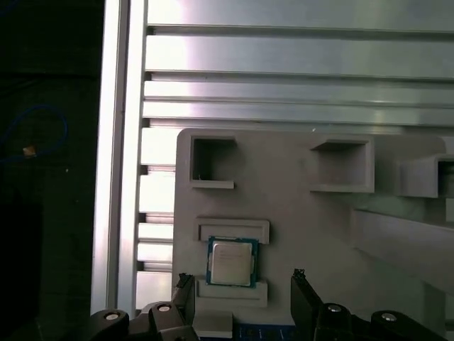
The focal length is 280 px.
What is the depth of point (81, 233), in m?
1.085
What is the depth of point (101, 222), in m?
0.234
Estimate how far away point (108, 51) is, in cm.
23.9
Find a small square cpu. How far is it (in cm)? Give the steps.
Position in the image: (232, 256)
Edges: (208, 260), (256, 263)
Size in the image = sqrt((256 - 208)^2 + (263 - 260)^2) = 48 px
True size ≈ 3.6 cm
Distance from the camera = focal length * true size / size in the image = 280 * 3.6 / 48 = 21.0 cm
